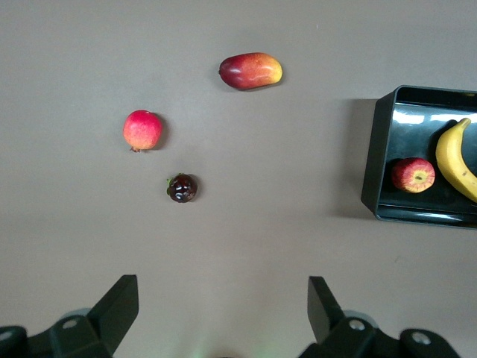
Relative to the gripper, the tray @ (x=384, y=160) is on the right.
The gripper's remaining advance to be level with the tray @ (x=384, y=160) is 13.9 inches.
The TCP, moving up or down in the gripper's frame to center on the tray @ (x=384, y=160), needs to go 2.7 inches up.
